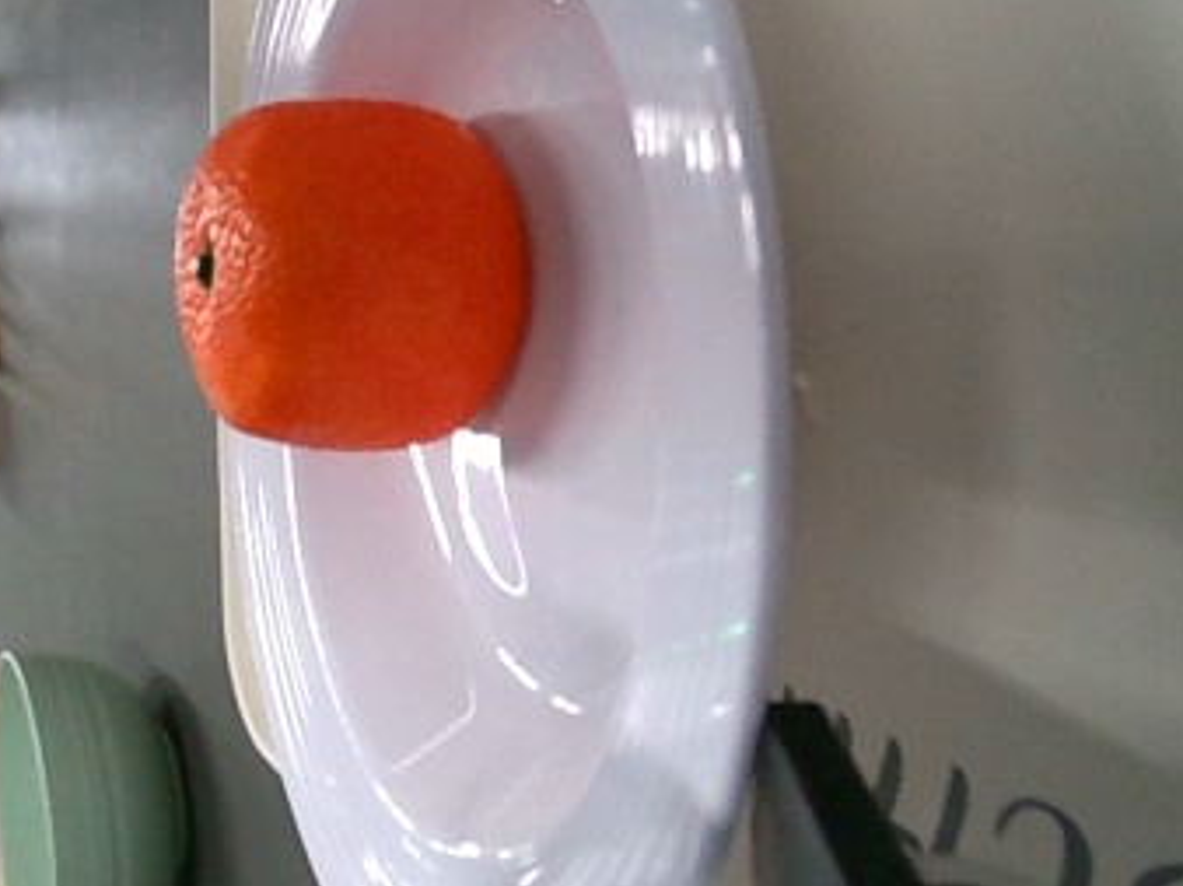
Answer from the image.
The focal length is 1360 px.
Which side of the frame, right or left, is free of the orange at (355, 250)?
Right.

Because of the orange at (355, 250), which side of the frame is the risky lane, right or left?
Left.

